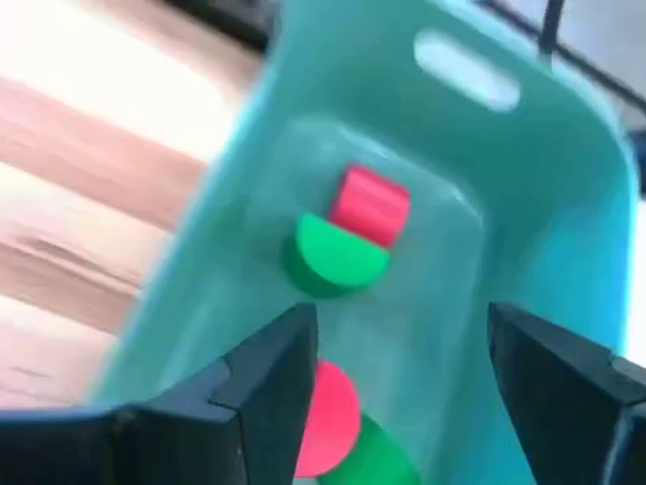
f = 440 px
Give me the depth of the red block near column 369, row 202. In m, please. Somewhere near 0.189 m.
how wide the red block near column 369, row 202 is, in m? About 0.033 m.
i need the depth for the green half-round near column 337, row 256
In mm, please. 175 mm, roughly.
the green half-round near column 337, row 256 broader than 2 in no
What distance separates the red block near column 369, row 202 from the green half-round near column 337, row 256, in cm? It comes to 3.0 cm.
